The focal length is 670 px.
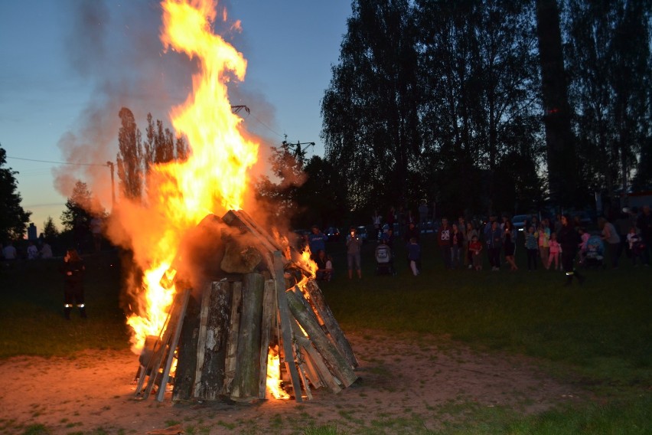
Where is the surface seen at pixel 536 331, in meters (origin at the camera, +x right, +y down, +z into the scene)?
(3.79, 2.04, 11.99)

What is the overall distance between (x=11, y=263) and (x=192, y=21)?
26.5 m

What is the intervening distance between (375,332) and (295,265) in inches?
158

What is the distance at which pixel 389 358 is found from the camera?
10531mm

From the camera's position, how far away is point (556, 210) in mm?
41688

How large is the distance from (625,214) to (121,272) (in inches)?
965

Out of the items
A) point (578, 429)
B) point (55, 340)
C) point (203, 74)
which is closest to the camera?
point (578, 429)

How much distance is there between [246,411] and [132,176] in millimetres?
16201

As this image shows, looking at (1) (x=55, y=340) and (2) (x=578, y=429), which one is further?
(1) (x=55, y=340)

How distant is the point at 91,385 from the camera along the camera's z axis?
9359 mm

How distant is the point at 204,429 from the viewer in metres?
6.96

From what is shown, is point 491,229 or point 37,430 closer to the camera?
point 37,430

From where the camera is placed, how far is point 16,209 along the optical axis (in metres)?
36.1

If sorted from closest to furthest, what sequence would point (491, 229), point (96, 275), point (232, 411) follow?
1. point (232, 411)
2. point (491, 229)
3. point (96, 275)

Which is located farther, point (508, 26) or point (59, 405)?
point (508, 26)

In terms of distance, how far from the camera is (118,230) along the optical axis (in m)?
11.8

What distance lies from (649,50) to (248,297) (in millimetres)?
36526

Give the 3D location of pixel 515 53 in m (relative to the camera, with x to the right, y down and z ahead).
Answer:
(9.79, -8.48, 34.47)

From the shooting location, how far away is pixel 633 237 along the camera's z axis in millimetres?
21453

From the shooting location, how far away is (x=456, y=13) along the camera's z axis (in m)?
34.5

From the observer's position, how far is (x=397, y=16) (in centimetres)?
3684

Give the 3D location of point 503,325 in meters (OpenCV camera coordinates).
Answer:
(3.39, 2.07, 12.75)

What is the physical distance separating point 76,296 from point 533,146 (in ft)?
84.6
